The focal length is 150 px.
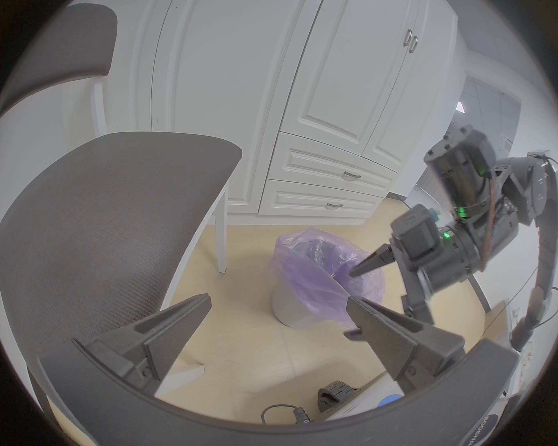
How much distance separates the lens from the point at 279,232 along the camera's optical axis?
755 millimetres

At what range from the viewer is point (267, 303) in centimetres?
48.3

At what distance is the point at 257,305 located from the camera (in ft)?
1.539

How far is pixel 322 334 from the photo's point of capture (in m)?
0.436

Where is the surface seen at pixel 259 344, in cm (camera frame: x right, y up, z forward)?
(-5.5, -36.3, 37.4)

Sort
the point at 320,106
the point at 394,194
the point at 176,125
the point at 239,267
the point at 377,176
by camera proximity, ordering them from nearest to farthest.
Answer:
the point at 176,125 < the point at 320,106 < the point at 239,267 < the point at 377,176 < the point at 394,194

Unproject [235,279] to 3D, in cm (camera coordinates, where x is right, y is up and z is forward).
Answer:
(-15.3, -20.3, 51.6)

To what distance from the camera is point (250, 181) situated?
21.89 inches

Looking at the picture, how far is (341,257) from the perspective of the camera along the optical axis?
41.7cm

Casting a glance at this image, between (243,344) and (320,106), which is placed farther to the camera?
(320,106)

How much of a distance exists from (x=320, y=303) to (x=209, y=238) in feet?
1.694

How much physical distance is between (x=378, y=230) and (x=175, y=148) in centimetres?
129.5

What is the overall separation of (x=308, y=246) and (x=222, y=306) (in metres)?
0.335

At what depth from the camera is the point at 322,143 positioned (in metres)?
0.512

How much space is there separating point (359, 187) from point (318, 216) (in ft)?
0.908

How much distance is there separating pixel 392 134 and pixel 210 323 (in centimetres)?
104.9

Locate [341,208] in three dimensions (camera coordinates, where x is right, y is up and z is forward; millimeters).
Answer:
(362, 84, 817)

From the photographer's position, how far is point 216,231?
0.407 meters

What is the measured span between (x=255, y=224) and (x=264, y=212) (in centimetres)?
9.1

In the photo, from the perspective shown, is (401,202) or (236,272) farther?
(401,202)

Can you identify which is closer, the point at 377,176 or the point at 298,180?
the point at 298,180

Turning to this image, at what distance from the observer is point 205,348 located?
322 millimetres

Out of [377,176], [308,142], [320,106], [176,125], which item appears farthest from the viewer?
[377,176]
